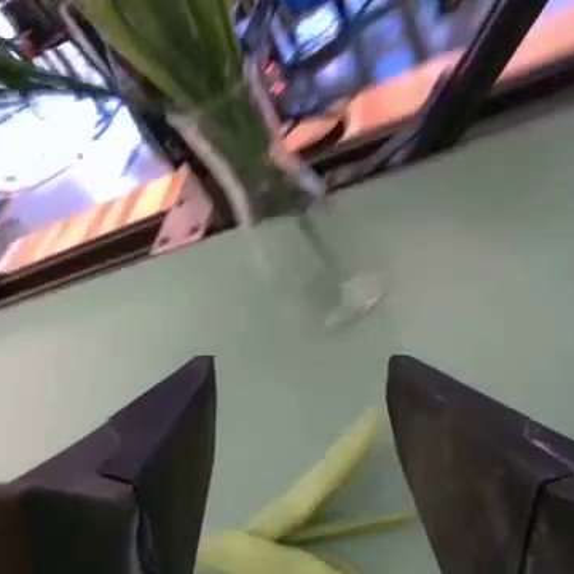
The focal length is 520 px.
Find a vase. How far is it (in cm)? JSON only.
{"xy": [271, 185], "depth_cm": 24.9}
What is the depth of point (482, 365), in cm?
22.5
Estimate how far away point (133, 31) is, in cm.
20.1
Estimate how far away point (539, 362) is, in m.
0.213
